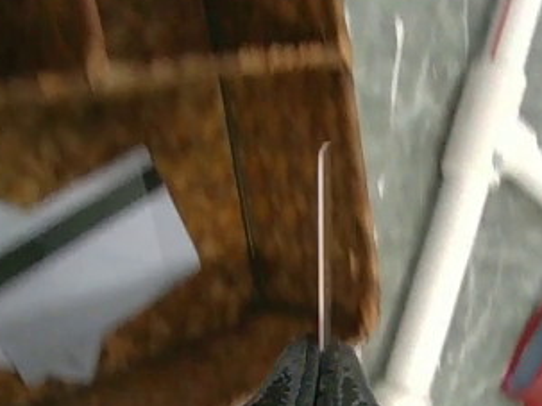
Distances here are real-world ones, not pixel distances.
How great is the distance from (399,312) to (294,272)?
0.108 meters

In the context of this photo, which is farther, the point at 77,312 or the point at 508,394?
the point at 508,394

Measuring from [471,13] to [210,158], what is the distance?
0.669 feet

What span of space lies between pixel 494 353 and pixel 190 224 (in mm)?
245

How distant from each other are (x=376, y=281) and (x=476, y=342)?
0.662 ft

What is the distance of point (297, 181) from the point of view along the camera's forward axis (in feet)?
1.038

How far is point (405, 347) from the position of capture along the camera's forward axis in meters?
0.398

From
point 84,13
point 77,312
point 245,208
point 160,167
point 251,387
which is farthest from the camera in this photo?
point 245,208

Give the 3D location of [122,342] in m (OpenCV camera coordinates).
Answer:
(-0.058, 0.055, 0.310)

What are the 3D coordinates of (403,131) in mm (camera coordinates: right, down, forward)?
(72, -38, 414)

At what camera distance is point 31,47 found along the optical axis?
249mm

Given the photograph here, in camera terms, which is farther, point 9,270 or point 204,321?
point 204,321

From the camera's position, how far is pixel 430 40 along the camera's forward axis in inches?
16.78

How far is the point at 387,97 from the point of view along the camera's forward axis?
0.405 m

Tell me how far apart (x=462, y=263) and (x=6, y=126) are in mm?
240

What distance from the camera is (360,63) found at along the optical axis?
393mm

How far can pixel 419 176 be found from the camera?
0.424 m

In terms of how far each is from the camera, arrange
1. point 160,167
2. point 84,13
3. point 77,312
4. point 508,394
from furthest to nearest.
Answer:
point 508,394, point 160,167, point 77,312, point 84,13

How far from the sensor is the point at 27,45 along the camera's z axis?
25.0 cm

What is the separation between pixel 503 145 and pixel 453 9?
8.3 centimetres

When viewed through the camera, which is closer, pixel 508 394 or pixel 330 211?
pixel 330 211

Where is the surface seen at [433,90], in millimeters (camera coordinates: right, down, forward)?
(92, -62, 429)

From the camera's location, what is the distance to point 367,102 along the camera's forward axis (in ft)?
1.300
